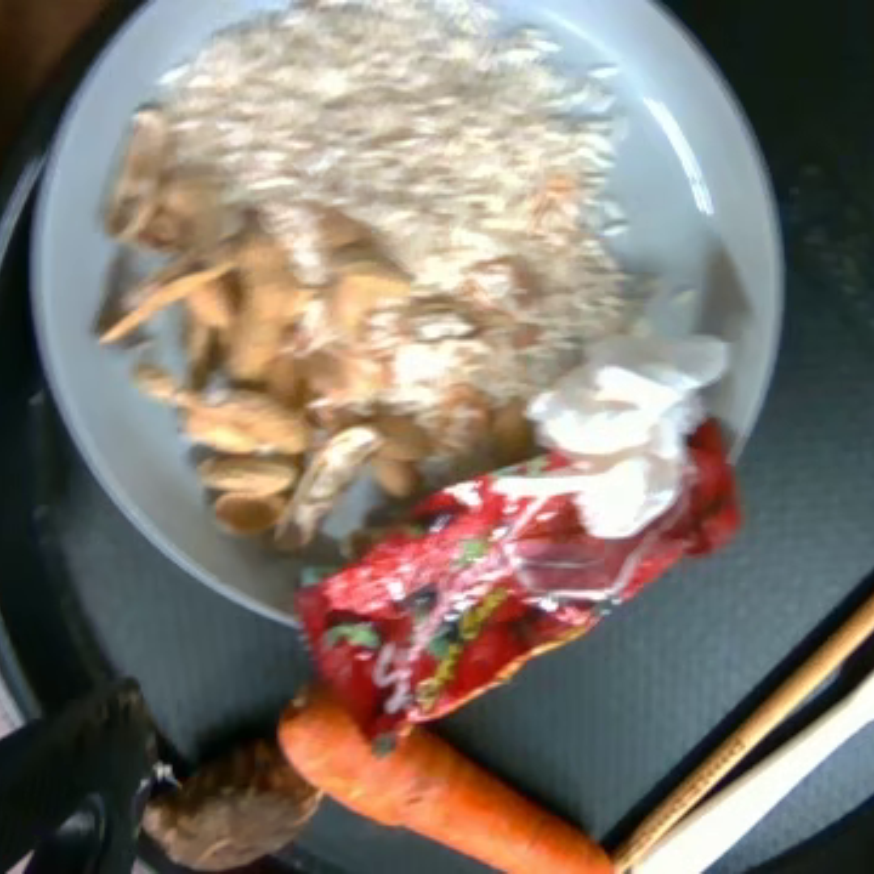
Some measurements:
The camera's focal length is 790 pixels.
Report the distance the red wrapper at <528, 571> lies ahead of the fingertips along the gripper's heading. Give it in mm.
105 mm

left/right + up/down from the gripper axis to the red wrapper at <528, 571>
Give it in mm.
Right 1 mm; down 54 mm

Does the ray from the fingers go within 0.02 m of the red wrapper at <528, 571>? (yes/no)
No

